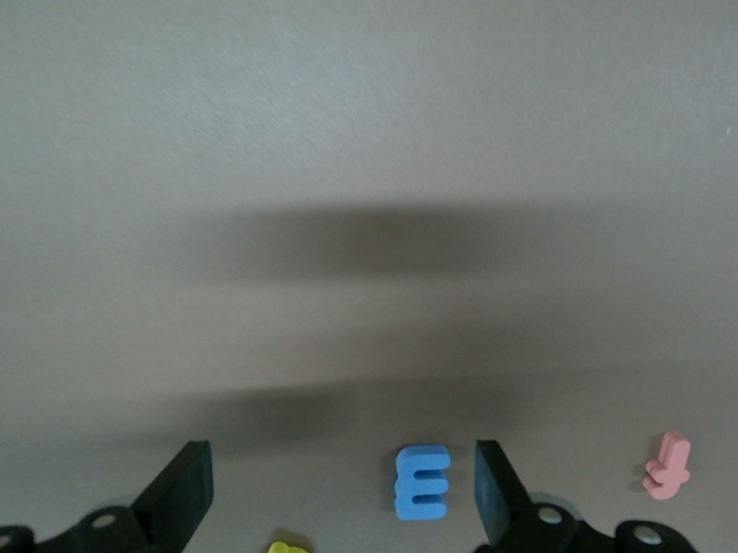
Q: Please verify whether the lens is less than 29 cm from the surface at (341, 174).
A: yes
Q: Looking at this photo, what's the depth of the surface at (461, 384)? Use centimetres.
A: 20.4 cm from the camera.
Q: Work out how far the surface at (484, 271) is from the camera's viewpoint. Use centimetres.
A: 19.2 cm.
